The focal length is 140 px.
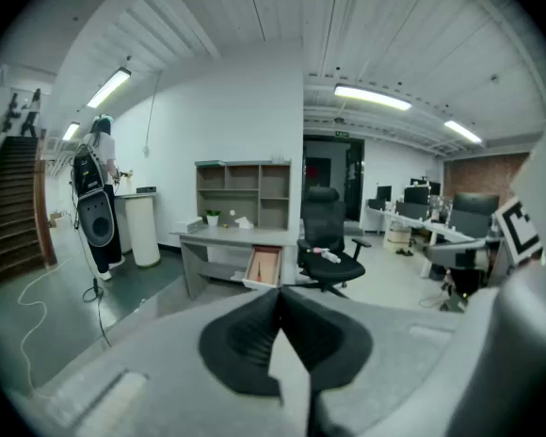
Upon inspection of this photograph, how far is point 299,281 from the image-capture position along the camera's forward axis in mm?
1466

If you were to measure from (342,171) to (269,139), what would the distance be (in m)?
3.76

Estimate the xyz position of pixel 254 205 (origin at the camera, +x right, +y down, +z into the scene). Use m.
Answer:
(-0.170, -0.119, 1.307)

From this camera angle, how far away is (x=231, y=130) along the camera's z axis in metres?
1.19

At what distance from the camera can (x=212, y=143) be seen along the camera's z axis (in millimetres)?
1237

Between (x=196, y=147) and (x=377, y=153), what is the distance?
13.783ft

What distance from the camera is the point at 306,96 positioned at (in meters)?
2.00

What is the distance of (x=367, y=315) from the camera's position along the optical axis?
0.178 feet

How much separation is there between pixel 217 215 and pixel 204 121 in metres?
0.97

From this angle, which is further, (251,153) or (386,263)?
(386,263)

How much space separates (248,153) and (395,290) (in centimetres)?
219.0

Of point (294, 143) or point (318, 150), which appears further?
point (318, 150)

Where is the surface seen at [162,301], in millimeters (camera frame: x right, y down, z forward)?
(-881, 665, 870)

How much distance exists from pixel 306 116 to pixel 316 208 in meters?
2.40

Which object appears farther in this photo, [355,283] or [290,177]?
[355,283]

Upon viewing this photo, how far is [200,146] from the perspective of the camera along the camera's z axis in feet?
4.13

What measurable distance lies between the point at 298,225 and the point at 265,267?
1.748 feet

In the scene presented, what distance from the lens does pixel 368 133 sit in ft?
9.14

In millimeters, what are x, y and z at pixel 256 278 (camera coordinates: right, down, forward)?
(-106, 384, 867)

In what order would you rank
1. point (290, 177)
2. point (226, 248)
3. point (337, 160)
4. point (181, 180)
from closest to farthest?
point (226, 248)
point (290, 177)
point (181, 180)
point (337, 160)

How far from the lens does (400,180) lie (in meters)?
3.14

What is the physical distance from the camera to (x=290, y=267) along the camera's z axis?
1361 mm

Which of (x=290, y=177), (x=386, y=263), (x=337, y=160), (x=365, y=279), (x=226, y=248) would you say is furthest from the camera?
(x=337, y=160)
